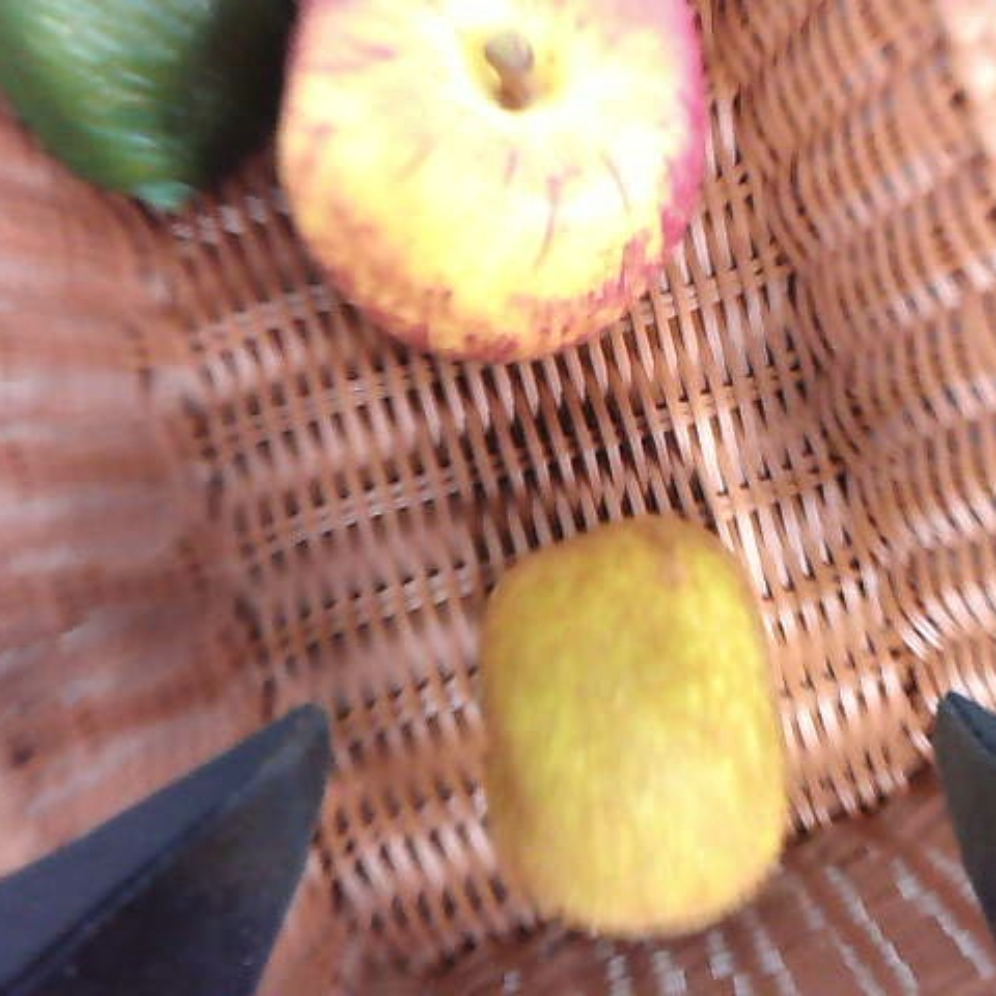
**Question:** If someone accidentally deleted half the image and the green fruit at <115, 86> survived, which half went, right or left?
**Answer:** right

**Question:** Which object has less sideways clearance from the picture's left border, the green fruit at <115, 86> or the golden fruit?
**Answer:** the green fruit

**Question:** Treated as a south-up map, would the red-and-yellow apple lie to the north of the golden fruit?
**Answer:** no

